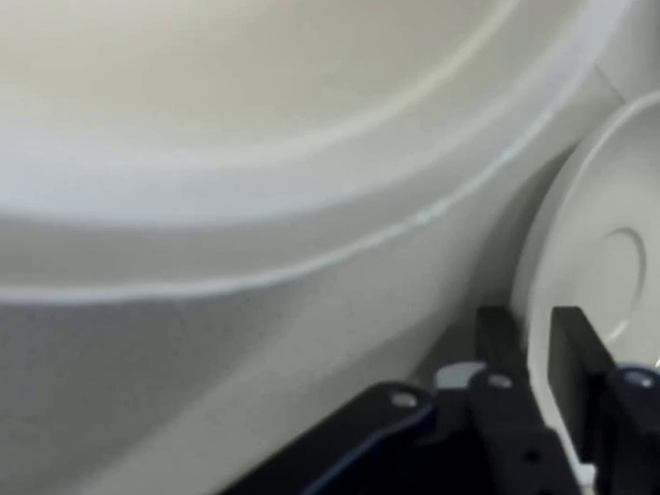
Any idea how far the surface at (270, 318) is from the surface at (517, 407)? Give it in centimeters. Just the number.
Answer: 5.1
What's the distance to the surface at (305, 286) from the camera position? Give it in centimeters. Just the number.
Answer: 13.9
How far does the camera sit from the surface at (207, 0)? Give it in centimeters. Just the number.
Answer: 10.4
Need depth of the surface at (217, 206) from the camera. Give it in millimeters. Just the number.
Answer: 65
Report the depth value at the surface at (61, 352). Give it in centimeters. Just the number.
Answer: 11.5
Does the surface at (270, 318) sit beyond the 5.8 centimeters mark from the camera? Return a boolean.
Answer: true
